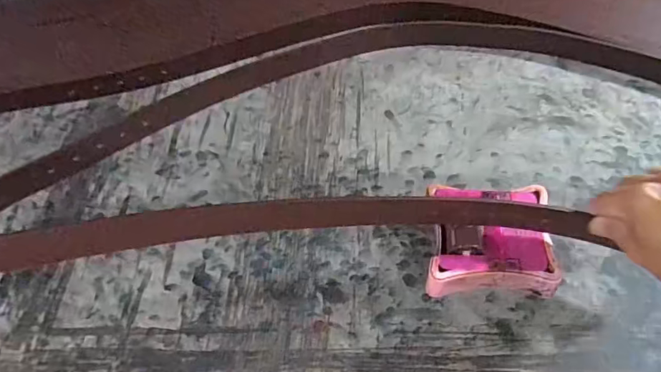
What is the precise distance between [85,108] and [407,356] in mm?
462

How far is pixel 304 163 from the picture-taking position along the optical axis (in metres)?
0.538

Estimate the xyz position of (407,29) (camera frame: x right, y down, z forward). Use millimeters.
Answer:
(102, -200, 629)

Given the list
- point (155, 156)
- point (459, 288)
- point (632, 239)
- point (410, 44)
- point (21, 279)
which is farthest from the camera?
point (410, 44)

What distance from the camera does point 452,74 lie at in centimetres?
59.7

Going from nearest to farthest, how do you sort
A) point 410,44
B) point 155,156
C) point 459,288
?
point 459,288 → point 155,156 → point 410,44

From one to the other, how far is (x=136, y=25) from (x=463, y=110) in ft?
1.569

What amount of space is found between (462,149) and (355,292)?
0.205 metres

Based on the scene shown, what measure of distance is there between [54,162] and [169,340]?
0.232 meters

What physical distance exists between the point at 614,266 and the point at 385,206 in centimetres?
22.9

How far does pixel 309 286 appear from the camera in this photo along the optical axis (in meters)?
0.453

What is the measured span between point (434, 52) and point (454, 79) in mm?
53

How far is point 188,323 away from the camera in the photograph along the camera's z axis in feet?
1.463

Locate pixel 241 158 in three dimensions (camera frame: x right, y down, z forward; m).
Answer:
(-0.093, -0.028, 0.552)

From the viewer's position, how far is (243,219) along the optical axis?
0.430 m

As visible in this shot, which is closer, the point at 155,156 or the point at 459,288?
the point at 459,288

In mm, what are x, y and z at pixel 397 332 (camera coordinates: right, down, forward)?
(59, 129, 417)

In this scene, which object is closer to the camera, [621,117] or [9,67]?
[621,117]

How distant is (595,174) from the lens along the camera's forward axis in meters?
0.490

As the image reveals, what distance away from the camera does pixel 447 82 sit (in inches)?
23.31

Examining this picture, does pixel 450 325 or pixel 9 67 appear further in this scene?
pixel 9 67

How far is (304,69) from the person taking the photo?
624mm

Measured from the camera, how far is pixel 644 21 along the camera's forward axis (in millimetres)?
631
